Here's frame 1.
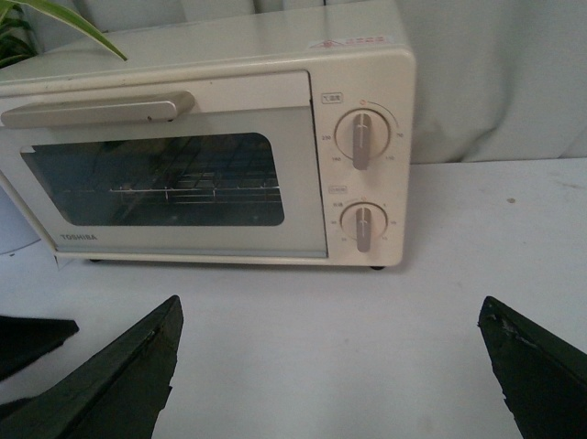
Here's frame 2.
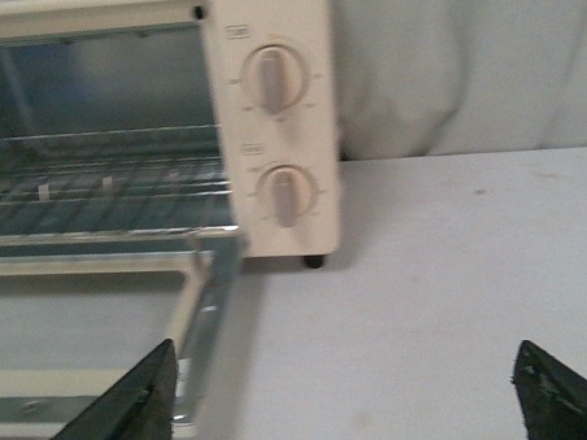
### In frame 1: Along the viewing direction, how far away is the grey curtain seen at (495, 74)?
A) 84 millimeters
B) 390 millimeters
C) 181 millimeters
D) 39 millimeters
B)

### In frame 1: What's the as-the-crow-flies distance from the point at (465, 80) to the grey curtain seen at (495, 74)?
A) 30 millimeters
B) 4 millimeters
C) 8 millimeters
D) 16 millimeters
A)

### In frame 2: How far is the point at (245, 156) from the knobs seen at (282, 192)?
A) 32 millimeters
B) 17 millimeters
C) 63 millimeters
A)

